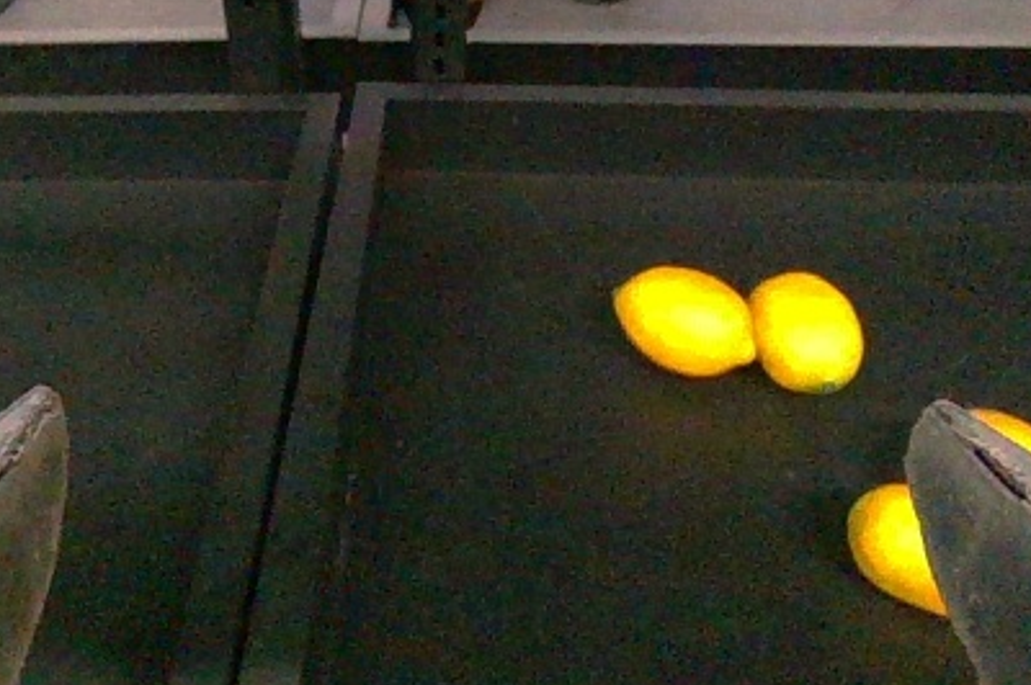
Could you check which is nearer to the camera, the lemon at (x=813, y=330) or the dark tray at (x=609, y=657)? Answer: Closer: the dark tray
Quick check: width of the lemon at (x=813, y=330)? No need to be exact. Answer: Approximately 0.06 m.
